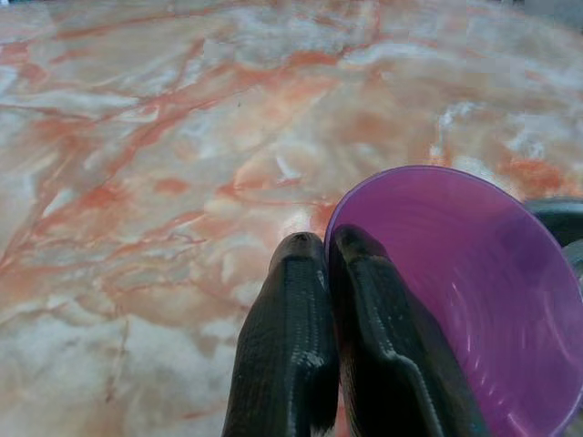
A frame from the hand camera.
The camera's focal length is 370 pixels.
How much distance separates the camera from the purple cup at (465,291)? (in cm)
13.2cm
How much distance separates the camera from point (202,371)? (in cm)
18.7cm
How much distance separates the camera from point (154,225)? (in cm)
25.5cm
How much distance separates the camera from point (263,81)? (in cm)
40.1cm
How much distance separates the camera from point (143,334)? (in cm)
20.1cm
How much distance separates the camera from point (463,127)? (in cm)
34.9cm
